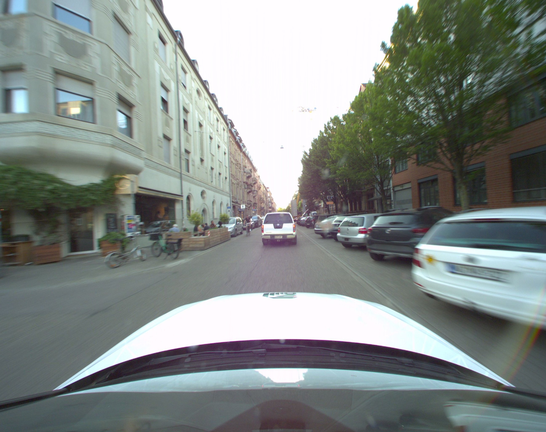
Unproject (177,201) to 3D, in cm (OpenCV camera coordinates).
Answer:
(-752, -101, 1554)

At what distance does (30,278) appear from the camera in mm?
6014

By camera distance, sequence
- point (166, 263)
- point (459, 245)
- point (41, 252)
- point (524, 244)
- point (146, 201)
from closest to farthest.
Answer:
point (524, 244) → point (459, 245) → point (166, 263) → point (41, 252) → point (146, 201)

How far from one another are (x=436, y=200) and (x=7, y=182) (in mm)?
23635

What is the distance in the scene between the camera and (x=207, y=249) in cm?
992

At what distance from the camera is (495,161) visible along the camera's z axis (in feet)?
37.7

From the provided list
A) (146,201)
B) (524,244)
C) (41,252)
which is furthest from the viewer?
(146,201)

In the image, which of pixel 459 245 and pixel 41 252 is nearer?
pixel 459 245

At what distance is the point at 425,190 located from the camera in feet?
57.2

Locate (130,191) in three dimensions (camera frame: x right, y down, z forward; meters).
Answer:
(-6.68, -1.04, 9.31)

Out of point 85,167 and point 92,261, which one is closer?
point 92,261

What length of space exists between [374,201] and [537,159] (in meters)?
17.1

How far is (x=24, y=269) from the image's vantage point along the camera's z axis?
22.3 ft

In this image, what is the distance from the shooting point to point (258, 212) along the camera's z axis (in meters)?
65.6

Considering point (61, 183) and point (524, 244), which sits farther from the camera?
point (61, 183)

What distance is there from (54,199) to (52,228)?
1.51m

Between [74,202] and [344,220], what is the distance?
35.8ft

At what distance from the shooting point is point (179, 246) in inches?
307

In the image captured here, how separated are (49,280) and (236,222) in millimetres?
12010

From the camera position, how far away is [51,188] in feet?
24.1

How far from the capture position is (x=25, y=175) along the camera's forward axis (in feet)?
23.7

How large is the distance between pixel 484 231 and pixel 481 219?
474 millimetres

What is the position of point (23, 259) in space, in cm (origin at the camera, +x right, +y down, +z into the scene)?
(-990, 174, 799)
